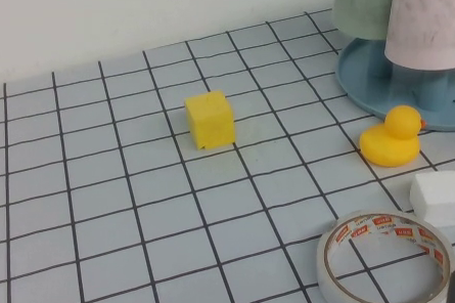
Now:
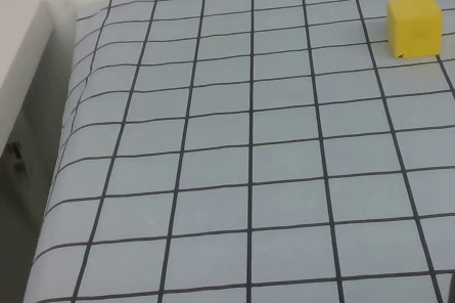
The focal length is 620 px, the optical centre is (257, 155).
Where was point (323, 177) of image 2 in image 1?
[150, 283]
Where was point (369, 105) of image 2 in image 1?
[182, 202]
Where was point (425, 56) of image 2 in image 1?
[224, 145]
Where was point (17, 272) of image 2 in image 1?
out of view
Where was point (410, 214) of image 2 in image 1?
out of view
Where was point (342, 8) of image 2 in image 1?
[144, 100]
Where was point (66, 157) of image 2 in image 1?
out of view
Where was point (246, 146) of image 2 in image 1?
[74, 263]
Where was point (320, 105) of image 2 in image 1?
[138, 208]
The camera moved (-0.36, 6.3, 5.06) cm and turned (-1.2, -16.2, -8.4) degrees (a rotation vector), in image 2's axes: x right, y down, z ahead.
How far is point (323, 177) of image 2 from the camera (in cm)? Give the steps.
Same point in image 1: (150, 283)
Lens distortion: small
With the camera's turn undone = (150, 283) rotated by (1.2, 16.2, 8.4) degrees = (310, 264)
Disparity in y = 264 - 177 = 87 px
Pixels from centre = 264 - 155 = 109 px
Depth = (focal length * move down - pixels from centre * move ahead) / disparity = (620 * 6.3 - 109 * 5.06) / 87 = (3906 - 551.54) / 87 = 3354.46 / 87 = 38.6 cm
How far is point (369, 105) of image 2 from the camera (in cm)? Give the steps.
Same point in image 1: (182, 202)
Lens distortion: small
With the camera's turn undone = (182, 202) rotated by (1.2, 16.2, 8.4) degrees = (353, 191)
Disparity in y = 191 - 105 = 86 px
Pixels from centre = 191 - 155 = 36 px
Depth = (focal length * move down - pixels from centre * move ahead) / disparity = (620 * 6.3 - 36 * 5.06) / 86 = (3906 - 182.16) / 86 = 3723.84 / 86 = 43.3 cm
